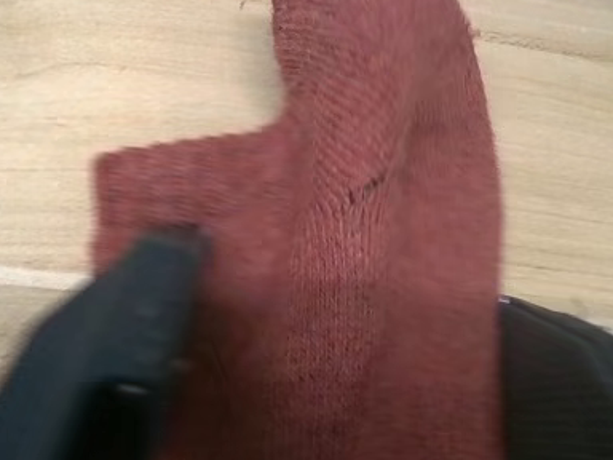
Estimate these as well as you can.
> Need depth of the surface at (45,117) from the camera. Tell me briefly.
Roughly 4.7 inches.
> Let me know the depth of the surface at (182,112). Tell me briefly.
Somewhere near 4.9 inches.
> For this image, determine the depth of the surface at (93,257). Tell me briefly.
3.9 inches, roughly.
> Estimate the camera's range to the surface at (144,417). Tell me briefly.
It's 2.4 inches away.
> In terms of distance to the camera, which is greater: the surface at (141,32) or the surface at (374,101)? Tell me briefly.
The surface at (141,32) is farther.
> Distance of the surface at (120,270) from the lens? Tell me briefly.
3.0 inches or so.
